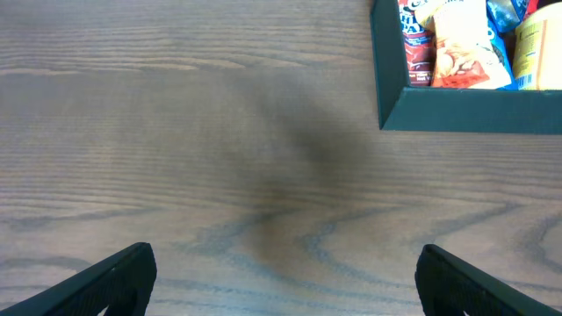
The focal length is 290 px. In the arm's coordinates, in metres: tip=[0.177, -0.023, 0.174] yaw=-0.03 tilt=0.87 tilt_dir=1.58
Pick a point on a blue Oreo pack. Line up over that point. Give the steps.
Blue Oreo pack: at (498, 46)
Going straight down, the gripper lands at: (289, 274)
Offset right in the picture ≈ 0.199 m
Offset up in the picture ≈ 0.201 m
Picture right, in the arm's axes = (cos(yaw), sin(yaw)) = (cos(-0.03), sin(-0.03)) = (1.000, -0.030)
Picture up, in the arm's axes = (-sin(yaw), cos(yaw)) = (0.030, 1.000)
Move = offset right × picture right + offset up × picture up = 0.199 × (1.000, -0.030) + 0.201 × (0.030, 1.000) = (0.205, 0.195) m
New position = tip + move = (0.177, -0.023) + (0.205, 0.195) = (0.382, 0.172) m
Length of the move = √(0.205² + 0.195²) = 0.283 m
Lined up before the move (within 0.02 m)? 0.283 ≥ 0.02, so no
